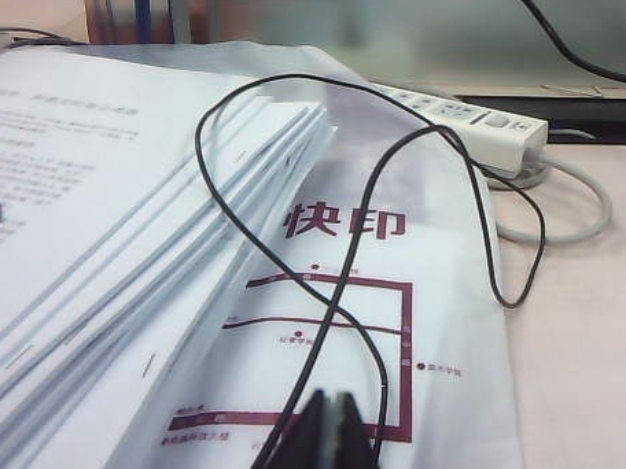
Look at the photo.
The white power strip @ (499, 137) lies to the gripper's right.
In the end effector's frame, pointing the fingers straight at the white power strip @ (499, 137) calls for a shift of 8.7 centimeters to the right and 14.1 centimeters down.
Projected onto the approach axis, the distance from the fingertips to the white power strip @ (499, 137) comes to 35.8 centimeters.
